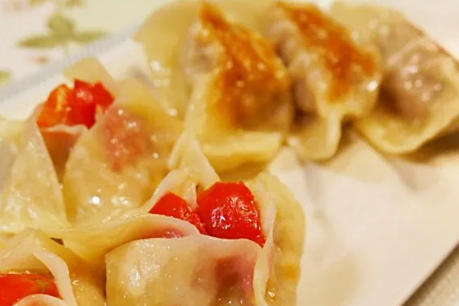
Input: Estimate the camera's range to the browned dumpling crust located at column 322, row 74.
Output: 25.0 centimeters
